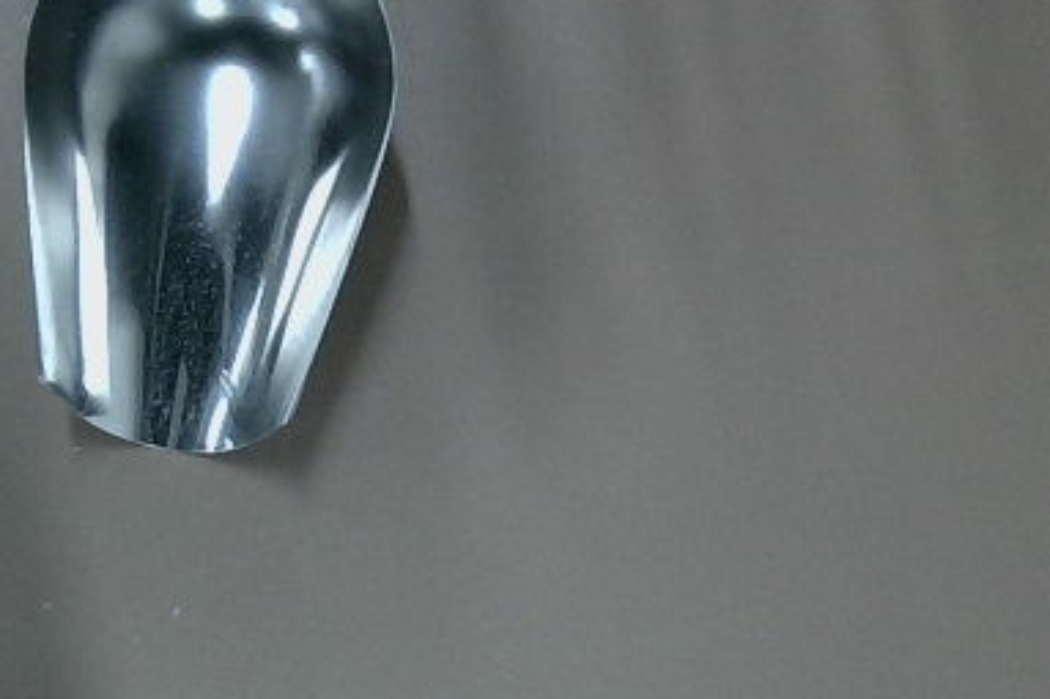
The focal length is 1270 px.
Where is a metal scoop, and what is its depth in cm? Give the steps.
Position in the image: (209, 69)
Edges: (26, 117), (390, 117)
Size in pixels = 390 - 26 = 364 px
Actual size ≈ 9.8 cm
Depth = focal length * actual size / size in pixels = 1270 * 9.8 / 364 = 34.2 cm
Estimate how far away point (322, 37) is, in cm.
34.6
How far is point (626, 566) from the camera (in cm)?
37.6
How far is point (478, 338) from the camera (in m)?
0.38
